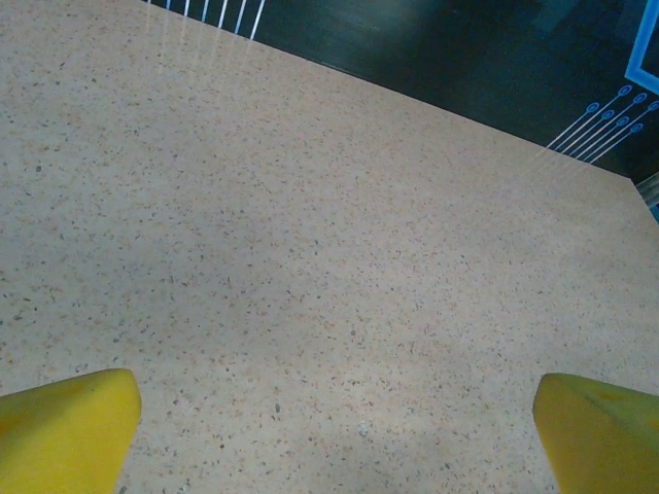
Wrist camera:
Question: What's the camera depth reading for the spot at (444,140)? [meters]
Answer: ~0.53m

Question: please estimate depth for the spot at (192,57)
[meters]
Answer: ~0.41m

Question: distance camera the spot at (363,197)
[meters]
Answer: ~0.41m

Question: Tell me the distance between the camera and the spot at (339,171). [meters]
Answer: ~0.41m

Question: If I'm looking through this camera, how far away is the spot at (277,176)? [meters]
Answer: ~0.37m

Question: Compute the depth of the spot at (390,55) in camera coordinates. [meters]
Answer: ~0.50m

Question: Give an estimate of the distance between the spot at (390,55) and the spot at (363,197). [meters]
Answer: ~0.22m

